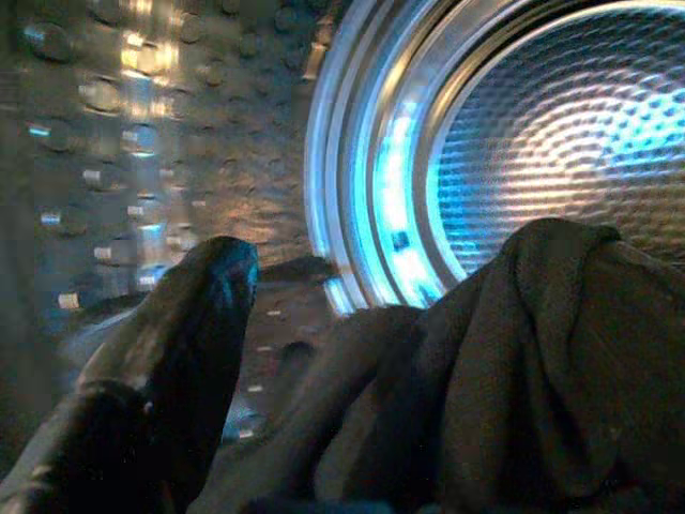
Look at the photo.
Question: Under 200mm from the camera, the dark garment near column 515, row 363?
Answer: Yes.

Question: Under 1000mm from the camera, the blue-lit steel drum near column 558, row 130?
Answer: Yes.

Question: Under 600mm from the camera, the point at column 79, row 125?
Answer: Yes.

Question: Under 200mm from the camera, the point at column 301, row 19?
Answer: No.

Question: Under 700mm from the camera, the point at column 304, row 26?
Answer: Yes.

Question: Under 800mm from the camera, the point at column 174, row 65?
Answer: Yes.

Question: Quick one: the point at column 61, row 255 or the point at column 217, row 212, which is farther out from the camera?
Answer: point at column 217, row 212

